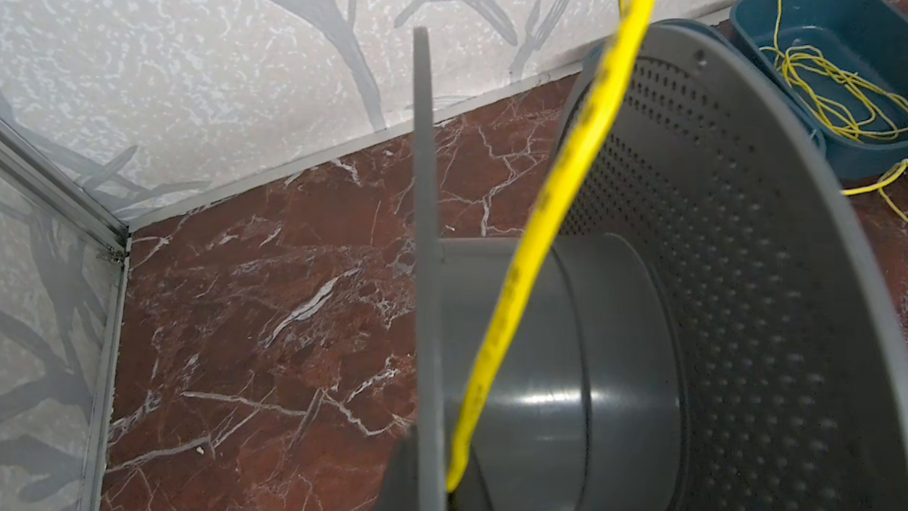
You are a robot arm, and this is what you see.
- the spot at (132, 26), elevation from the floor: 219 mm
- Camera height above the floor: 473 mm
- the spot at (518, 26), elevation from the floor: 65 mm
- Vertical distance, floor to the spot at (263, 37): 162 mm
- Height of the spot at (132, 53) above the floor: 194 mm
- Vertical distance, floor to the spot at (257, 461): 0 mm
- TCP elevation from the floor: 369 mm
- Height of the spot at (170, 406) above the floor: 0 mm
